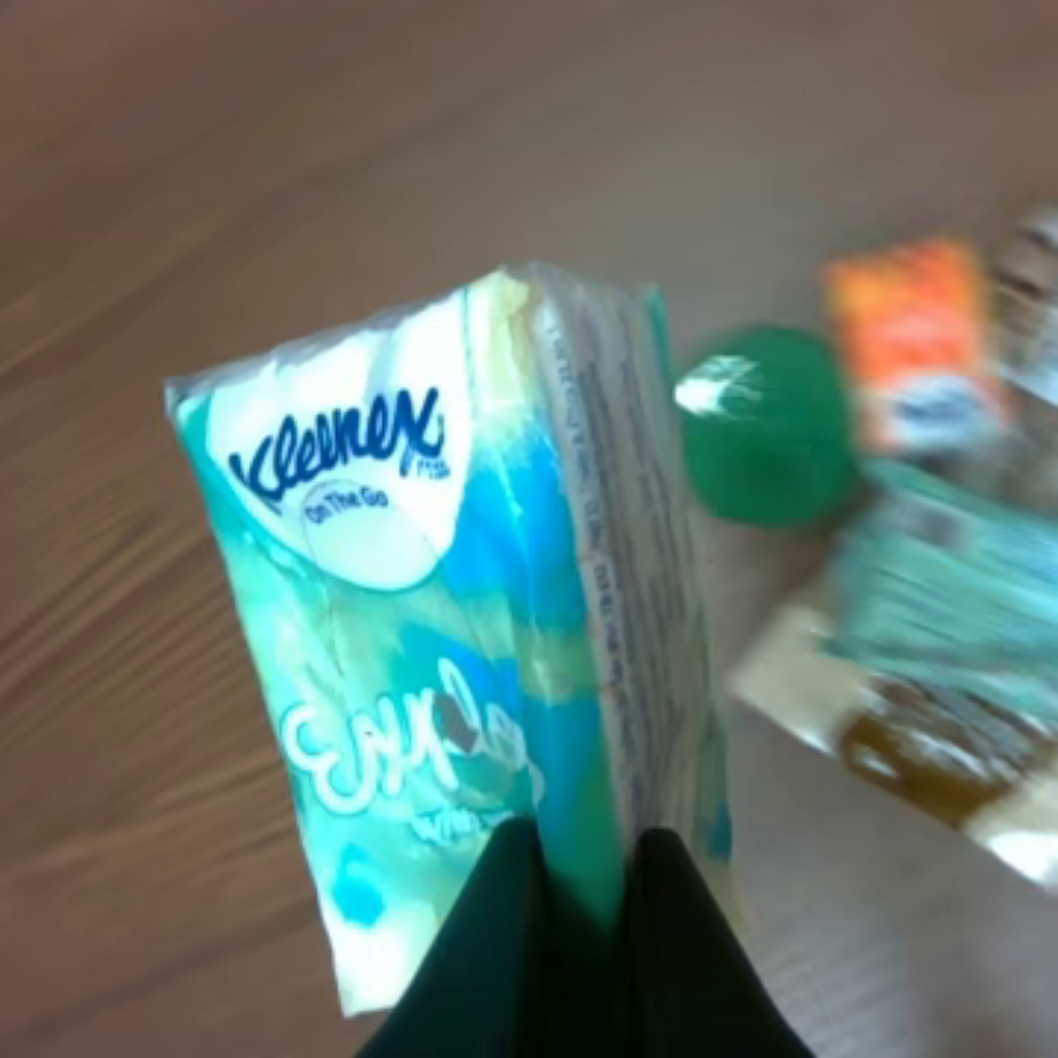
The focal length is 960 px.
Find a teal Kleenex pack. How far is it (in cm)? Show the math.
Location: (430, 454)
Edge pixels: (400, 309), (576, 913)
Size in pixels = √((576 − 400)² + (913 − 309)²) = 629 px
Physical size ≈ 5.3 cm
Distance = focal length × physical size / size in pixels = 960 × 5.3 / 629 = 8.1 cm
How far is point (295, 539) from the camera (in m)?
0.093
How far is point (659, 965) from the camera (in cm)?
6.6
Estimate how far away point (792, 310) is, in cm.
38.9
